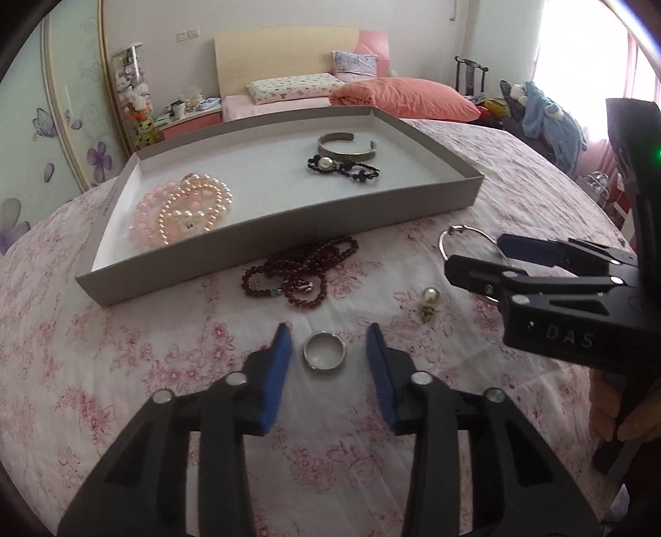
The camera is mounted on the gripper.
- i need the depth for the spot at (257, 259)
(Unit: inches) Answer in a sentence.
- From the lens, the spot at (257, 259) is about 6.3 in away.
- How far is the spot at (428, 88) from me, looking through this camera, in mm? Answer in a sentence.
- In this image, the depth of the spot at (428, 88) is roughly 987 mm.
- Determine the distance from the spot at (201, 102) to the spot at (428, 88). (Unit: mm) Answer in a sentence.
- In the real scene, the spot at (201, 102) and the spot at (428, 88) are separated by 1551 mm, point to point.
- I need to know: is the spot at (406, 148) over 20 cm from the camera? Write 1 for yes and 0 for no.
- 1
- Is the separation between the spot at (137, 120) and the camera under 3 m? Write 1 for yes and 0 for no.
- 1
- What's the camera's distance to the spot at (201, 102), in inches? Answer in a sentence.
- The estimated depth of the spot at (201, 102) from the camera is 55.4 in.
